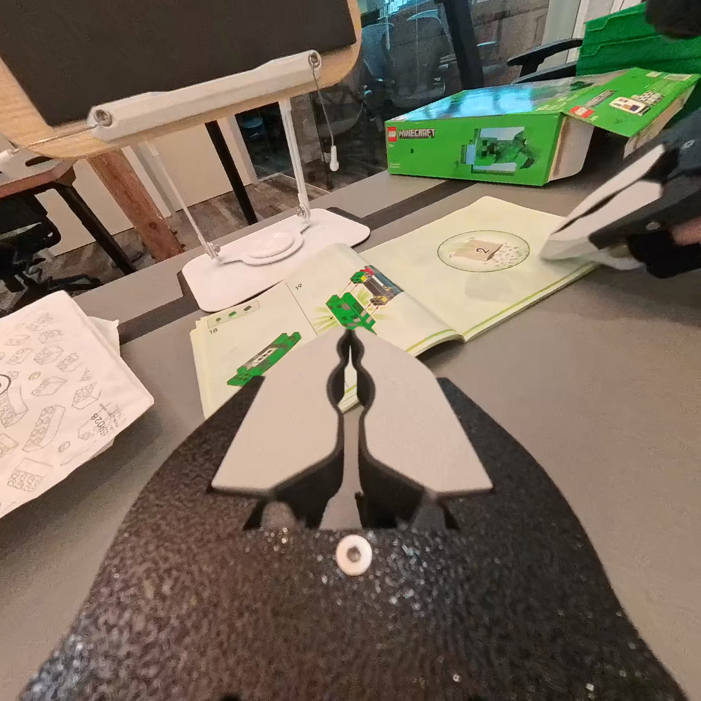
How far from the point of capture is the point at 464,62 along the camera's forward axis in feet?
2.76

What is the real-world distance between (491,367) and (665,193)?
0.459ft

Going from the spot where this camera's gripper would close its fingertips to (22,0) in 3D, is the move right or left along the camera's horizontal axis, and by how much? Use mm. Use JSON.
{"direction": "left", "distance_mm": 228}

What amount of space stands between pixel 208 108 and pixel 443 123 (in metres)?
0.31

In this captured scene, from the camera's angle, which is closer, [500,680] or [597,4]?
[500,680]

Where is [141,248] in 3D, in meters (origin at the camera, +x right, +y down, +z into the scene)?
(-1.817, -0.886, 2.552)

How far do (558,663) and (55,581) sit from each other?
0.766ft

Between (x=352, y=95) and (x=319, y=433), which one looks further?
(x=352, y=95)

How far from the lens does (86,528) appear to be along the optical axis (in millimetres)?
174

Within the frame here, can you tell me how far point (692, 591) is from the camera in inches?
4.39

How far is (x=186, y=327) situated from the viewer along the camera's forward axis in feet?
1.00

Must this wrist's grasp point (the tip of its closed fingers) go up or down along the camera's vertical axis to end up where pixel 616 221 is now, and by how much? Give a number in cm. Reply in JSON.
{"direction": "up", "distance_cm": 7.7}

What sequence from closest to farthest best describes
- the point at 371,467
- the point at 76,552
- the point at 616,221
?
the point at 371,467 → the point at 76,552 → the point at 616,221

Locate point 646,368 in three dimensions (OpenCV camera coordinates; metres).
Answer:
(0.179, 0.011, 0.177)

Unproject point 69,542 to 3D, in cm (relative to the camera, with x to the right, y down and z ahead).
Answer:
(-16.3, 11.1, 17.0)

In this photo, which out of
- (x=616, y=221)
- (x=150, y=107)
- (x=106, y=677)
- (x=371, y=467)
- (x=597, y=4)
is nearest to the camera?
(x=106, y=677)

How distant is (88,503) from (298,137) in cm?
403.5

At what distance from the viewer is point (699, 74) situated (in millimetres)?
365

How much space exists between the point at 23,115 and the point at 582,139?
1.740ft

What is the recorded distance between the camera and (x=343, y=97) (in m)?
2.78

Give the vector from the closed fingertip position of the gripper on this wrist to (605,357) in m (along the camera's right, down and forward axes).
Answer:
(0.163, 0.014, 0.044)

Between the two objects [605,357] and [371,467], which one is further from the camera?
[605,357]

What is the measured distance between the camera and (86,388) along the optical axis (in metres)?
0.20

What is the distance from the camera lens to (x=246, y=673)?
3.8 cm

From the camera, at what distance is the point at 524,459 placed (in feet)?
0.23

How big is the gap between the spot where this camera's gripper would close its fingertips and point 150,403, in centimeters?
14.6

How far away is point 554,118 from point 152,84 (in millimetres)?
399
